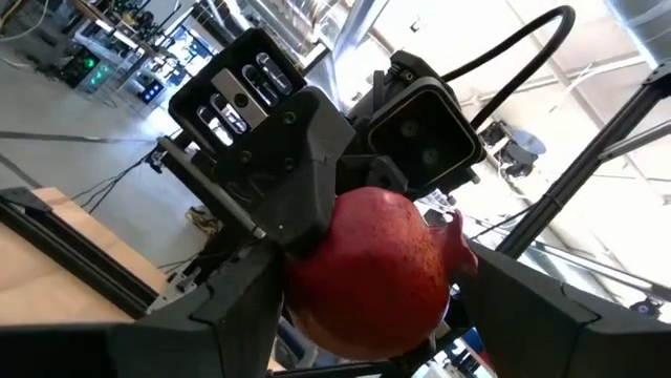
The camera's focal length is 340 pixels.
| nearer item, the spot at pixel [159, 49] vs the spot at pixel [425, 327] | The spot at pixel [425, 327] |
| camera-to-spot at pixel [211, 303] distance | 7 cm |
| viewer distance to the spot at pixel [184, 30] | 487 cm |
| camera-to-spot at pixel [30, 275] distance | 48 cm |
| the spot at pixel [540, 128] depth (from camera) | 344 cm |
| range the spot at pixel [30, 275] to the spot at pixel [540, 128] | 396 cm |
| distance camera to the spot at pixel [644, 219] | 319 cm |
